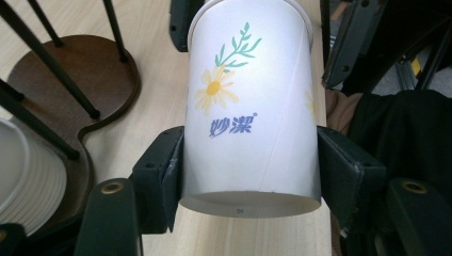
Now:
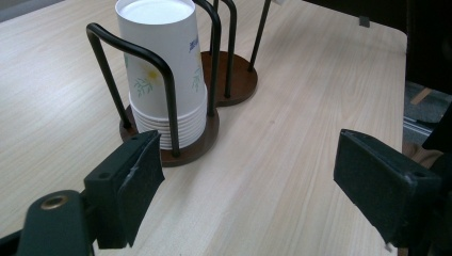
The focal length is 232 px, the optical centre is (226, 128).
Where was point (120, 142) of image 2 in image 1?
out of view
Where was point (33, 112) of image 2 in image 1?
out of view
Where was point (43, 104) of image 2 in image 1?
out of view
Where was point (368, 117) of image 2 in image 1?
hidden
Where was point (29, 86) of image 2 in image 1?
out of view
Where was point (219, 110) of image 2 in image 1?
[89, 139]
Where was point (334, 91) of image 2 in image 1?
hidden
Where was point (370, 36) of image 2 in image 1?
out of view
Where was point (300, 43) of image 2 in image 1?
out of view
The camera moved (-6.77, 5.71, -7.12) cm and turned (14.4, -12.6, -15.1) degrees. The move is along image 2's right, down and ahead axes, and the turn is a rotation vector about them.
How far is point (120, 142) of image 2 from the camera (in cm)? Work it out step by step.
In image 1: out of view, so can't triangulate
Depth by eye ≈ 24.4 cm
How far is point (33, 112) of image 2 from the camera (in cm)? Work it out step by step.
In image 1: out of view, so can't triangulate
Depth by eye ≈ 25.8 cm
